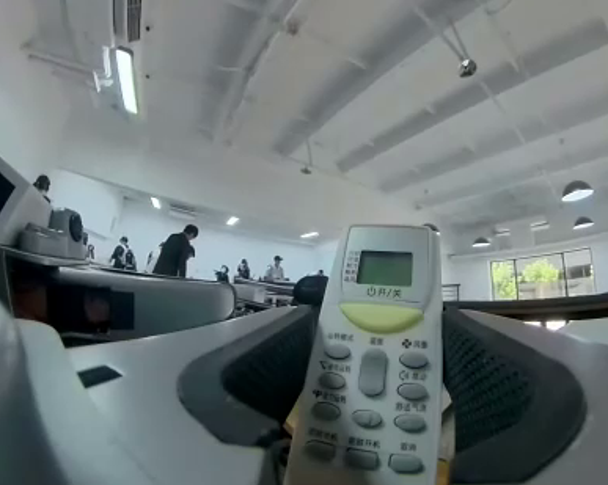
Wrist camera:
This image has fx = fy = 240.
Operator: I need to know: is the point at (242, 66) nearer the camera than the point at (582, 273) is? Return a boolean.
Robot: true
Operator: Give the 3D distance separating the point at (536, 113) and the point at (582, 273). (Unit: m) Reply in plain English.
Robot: It's about 4.69 m.
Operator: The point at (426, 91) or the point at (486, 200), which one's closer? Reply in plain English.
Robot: Going with the point at (426, 91).
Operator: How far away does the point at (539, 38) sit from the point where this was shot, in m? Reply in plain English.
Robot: About 1.18 m.
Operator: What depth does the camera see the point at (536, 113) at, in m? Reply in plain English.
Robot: It's about 2.22 m away.
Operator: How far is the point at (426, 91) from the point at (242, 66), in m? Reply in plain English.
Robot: Roughly 2.61 m in a straight line.
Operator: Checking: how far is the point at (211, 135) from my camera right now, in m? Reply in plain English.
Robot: It's about 4.35 m away.
